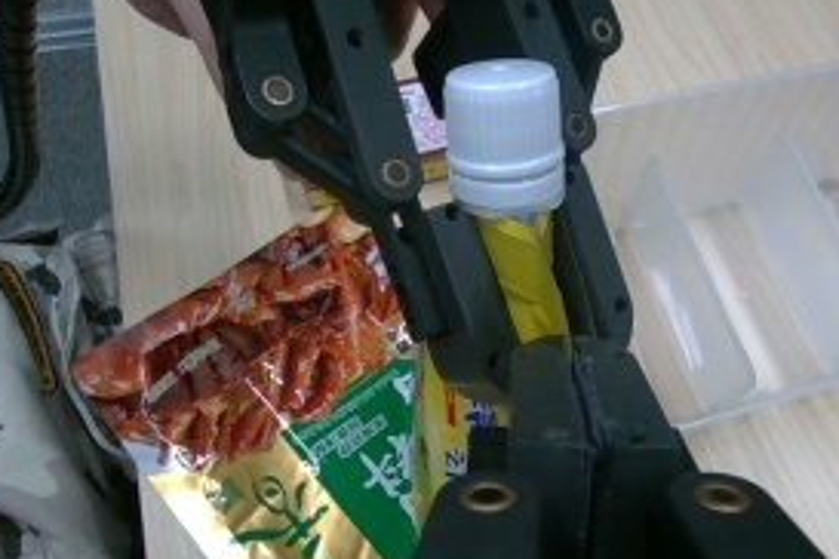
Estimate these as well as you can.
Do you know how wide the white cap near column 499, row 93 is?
In reality, the white cap near column 499, row 93 is 2.0 centimetres wide.

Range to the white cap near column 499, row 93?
The white cap near column 499, row 93 lies at roughly 11.5 centimetres from the camera.

